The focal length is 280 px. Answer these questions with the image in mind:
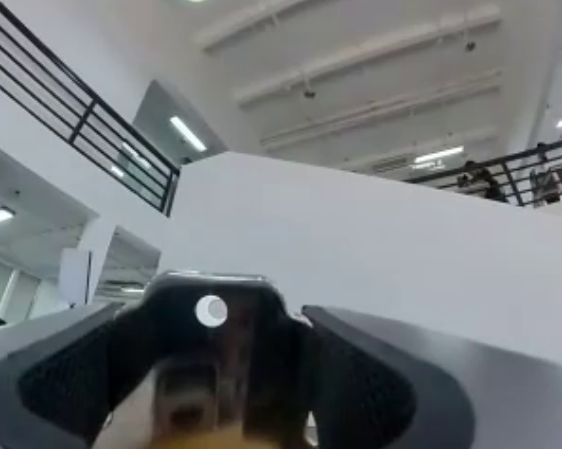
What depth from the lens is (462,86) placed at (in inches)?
221.26

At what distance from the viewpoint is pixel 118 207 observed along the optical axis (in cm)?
285.8

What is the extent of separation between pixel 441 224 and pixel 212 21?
5.102 meters

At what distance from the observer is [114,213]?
2.812 m

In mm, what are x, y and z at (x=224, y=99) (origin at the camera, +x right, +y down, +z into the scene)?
(-1164, -2679, 5711)

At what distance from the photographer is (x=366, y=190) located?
2836mm

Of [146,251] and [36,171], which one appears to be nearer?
[36,171]

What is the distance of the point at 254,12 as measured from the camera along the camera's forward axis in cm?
433.4

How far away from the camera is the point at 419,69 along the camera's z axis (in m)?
5.443

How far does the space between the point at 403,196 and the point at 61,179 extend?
326.6 cm

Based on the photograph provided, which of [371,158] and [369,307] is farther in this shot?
[371,158]

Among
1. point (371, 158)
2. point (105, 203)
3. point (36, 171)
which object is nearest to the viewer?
point (36, 171)

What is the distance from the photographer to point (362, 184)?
287.7cm

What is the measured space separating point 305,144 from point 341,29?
307.0 cm

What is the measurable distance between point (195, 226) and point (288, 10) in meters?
4.281

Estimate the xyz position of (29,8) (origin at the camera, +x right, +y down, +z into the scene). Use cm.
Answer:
(-289.5, -248.2, 192.1)

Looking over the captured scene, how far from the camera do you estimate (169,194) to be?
394.1 centimetres

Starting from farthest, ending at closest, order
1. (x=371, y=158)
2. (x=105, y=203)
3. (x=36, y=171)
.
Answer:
1. (x=371, y=158)
2. (x=105, y=203)
3. (x=36, y=171)

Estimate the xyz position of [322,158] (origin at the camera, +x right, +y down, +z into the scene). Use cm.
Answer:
(116.1, -175.3, 776.8)

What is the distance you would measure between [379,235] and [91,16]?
461.3 centimetres

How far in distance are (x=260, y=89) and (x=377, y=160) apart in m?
3.645

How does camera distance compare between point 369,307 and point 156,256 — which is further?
point 156,256

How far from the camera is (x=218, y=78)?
561.7 centimetres
